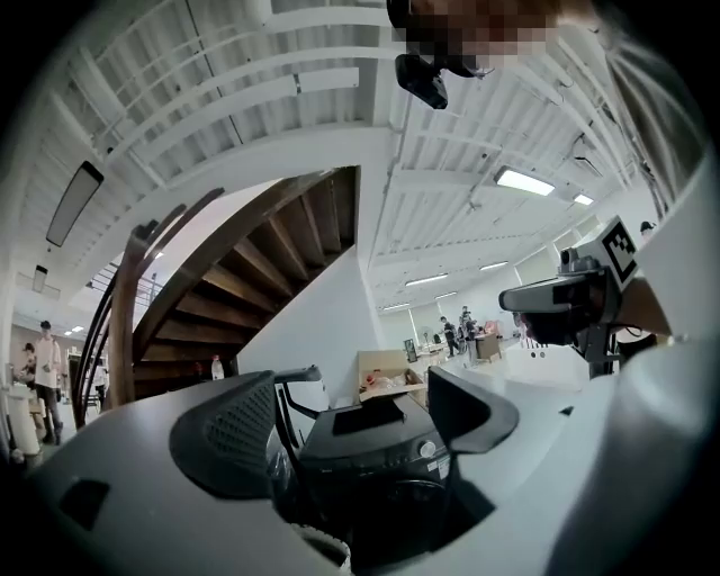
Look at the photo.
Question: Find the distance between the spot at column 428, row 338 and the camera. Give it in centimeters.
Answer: It's 548.8 cm away.

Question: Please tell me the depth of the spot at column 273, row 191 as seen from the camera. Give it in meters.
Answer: The spot at column 273, row 191 sits about 0.944 m away.

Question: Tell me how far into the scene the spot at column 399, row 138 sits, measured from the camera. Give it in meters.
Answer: Roughly 0.849 m from the viewpoint.

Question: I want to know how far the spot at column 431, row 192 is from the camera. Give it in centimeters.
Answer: The camera is 174.5 cm from the spot at column 431, row 192.

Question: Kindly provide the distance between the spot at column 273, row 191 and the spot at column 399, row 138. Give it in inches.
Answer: Best guess: 34.2 in.

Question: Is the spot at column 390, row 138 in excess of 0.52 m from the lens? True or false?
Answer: true

